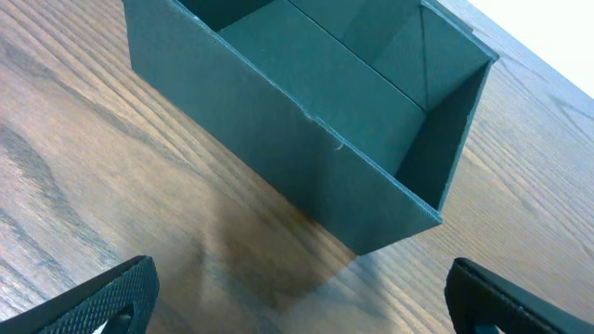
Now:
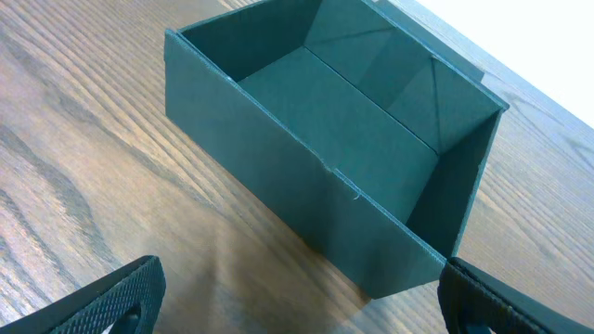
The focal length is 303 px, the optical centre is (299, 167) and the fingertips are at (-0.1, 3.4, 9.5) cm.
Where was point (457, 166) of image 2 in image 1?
[444, 121]
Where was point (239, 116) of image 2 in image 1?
[213, 64]
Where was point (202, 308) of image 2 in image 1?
[184, 270]
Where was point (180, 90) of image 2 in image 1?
[144, 35]
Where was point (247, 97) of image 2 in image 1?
[219, 40]
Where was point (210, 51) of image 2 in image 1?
out of view
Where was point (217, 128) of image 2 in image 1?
[191, 79]
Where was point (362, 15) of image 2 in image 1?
out of view
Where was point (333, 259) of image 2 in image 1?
[317, 216]
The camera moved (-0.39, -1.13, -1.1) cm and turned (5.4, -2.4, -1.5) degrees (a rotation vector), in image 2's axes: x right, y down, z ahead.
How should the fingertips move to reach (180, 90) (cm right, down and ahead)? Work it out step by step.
Match in image 1: (144, 35)
Lens distortion: small
With the camera's turn undone = (144, 35) rotated by (-5.4, 2.4, 1.5) degrees = (168, 66)
Parallax in y = 66 - 90 = -24 px
Pixels from centre = 66 - 167 = -101 px
Depth = (focal length * move down - pixels from centre * move ahead) / parallax = (303 * (-1.13) - (-101) * (-1.1)) / (-24) = (-342.39 - 111.1) / (-24) = -453.49 / (-24) = 18.9 cm
Right of the camera = (x - centre x) * depth / focal length = (180 - 299) * 18.9 / 303 = -7.4 cm
Down from the camera = (y - centre y) * depth / focal length = (90 - 167) * 18.9 / 303 = -4.8 cm
Offset = (right, down, depth) - fingertips = (-7.4, -4.8, 18.9) - (-0.1, 3.4, 9.5) = (-7.3, -8.2, 9.4) cm
Between the fingers? no
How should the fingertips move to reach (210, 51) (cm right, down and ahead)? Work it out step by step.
Match in image 1: out of view, so can't triangulate
Estimated depth ≈ 20.7 cm
Right of the camera = (x - centre x) * depth / focal length = (210 - 299) * 20.7 / 303 = -6.1 cm
Down from the camera = (y - centre y) * depth / focal length = (51 - 167) * 20.7 / 303 = -7.9 cm
Offset = (right, down, depth) - fingertips = (-6.1, -7.9, 20.7) - (-0.1, 3.4, 9.5) = (-6.0, -11.3, 11.2) cm
Between the fingers? no
